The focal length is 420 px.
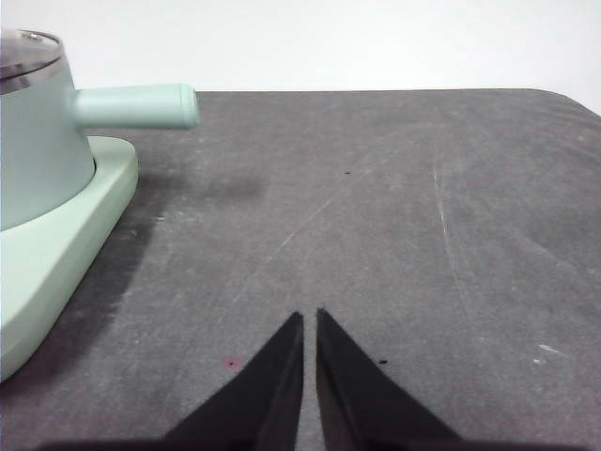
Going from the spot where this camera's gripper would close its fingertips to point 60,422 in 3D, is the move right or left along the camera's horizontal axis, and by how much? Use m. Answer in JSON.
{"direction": "left", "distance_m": 0.129}

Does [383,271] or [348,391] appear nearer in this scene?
[348,391]

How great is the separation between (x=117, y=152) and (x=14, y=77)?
0.393 ft

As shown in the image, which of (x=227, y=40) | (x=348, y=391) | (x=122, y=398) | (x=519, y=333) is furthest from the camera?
(x=227, y=40)

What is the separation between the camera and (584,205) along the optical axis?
40.5 centimetres

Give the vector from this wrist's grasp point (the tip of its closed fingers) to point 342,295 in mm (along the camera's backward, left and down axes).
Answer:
(-176, -23, 21)

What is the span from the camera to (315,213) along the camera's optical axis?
0.388 m

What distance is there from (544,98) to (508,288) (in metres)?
0.506

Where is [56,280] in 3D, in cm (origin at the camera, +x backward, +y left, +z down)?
(-24.0, 14.2, 3.2)

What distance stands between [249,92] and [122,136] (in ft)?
0.770

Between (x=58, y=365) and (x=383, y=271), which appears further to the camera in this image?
(x=383, y=271)

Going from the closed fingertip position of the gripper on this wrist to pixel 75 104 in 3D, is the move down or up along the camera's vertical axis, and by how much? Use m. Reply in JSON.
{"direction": "up", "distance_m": 0.110}

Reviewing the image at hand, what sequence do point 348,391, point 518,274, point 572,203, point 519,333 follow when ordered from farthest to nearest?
point 572,203
point 518,274
point 519,333
point 348,391

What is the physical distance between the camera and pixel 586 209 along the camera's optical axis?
0.397 meters

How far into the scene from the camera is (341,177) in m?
0.449

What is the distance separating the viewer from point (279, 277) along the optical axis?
12.39 inches

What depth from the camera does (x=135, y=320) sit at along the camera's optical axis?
0.278 meters

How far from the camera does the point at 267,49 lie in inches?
25.93

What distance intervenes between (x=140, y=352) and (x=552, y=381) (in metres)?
0.242

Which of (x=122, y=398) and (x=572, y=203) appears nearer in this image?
(x=122, y=398)

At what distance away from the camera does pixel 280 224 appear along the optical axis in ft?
1.226

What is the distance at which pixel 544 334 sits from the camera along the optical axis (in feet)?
0.894

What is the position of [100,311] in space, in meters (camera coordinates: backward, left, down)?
(-0.284, 0.139, 0.058)

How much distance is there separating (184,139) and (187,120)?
0.790ft

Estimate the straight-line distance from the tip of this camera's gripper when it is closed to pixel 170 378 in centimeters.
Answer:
15.5

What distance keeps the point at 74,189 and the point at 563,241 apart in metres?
0.383

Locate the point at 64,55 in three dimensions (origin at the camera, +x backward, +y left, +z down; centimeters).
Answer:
(-28.6, 16.4, -11.3)
